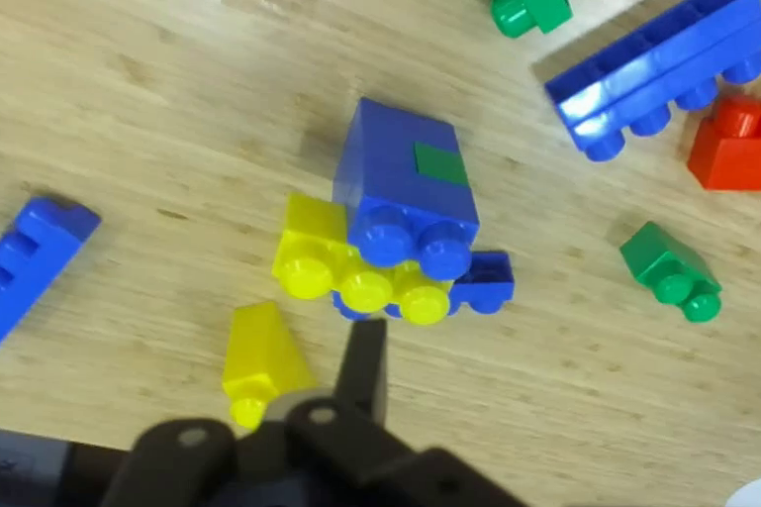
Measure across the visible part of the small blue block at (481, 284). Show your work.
Physical size: about 4.4 cm
Edges: (481, 252), (481, 313)
Size in the image = 313 - 252 = 61 px
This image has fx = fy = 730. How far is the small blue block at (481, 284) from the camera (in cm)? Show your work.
Distance from the camera = focal length * physical size / size in the image = 730 * 4.4 / 61 = 52.7 cm
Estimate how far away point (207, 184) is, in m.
0.468
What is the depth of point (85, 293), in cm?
50.7
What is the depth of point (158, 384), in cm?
56.2
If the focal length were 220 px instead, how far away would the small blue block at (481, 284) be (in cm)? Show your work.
Distance from the camera = focal length * physical size / size in the image = 220 * 4.4 / 61 = 15.9 cm
